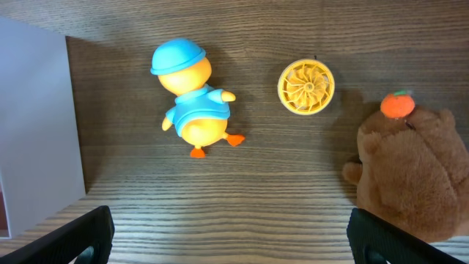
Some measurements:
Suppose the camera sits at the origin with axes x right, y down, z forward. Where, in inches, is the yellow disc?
(2.7, -1.7, 8.6)

